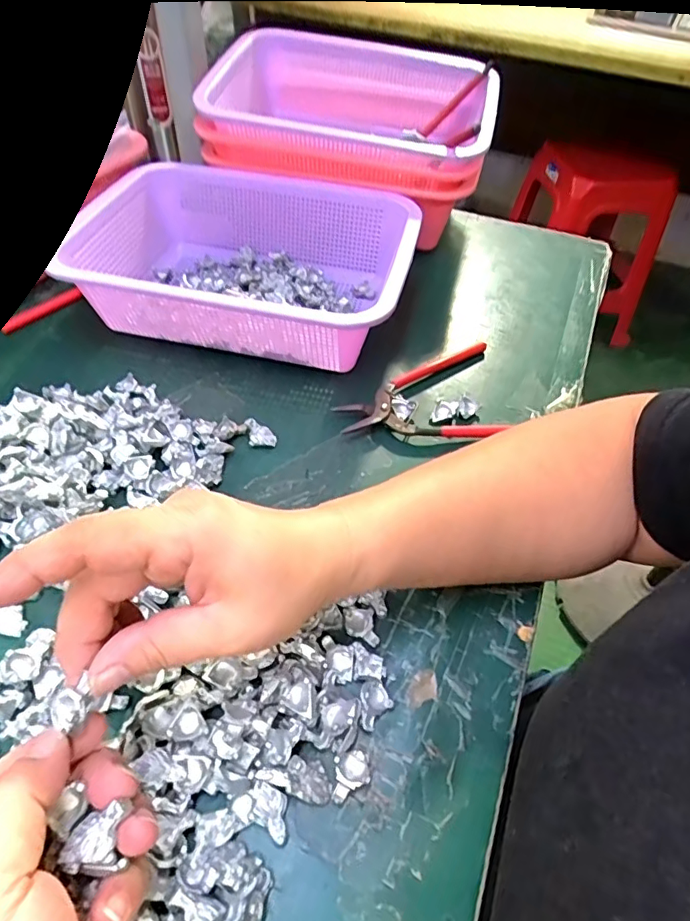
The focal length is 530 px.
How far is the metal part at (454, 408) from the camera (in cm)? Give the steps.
Opposite edges: (431, 413), (479, 408)
Physical size ~ 3.6 cm
Apparent size = sqrt((479 - 431)**2 + (413 - 408)**2) = 48 px
Depth = focal length * physical size / apparent size = 530 * 3.6 / 48 = 39.8 cm
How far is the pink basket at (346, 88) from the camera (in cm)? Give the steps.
Opposite edges: (202, 80), (496, 124)
Physical size ~ 29.2 cm
Apparent size = sqrt((496 - 202)**2 + (124 - 80)**2) = 297 px
Depth = focal length * physical size / apparent size = 530 * 29.2 / 297 = 52.1 cm
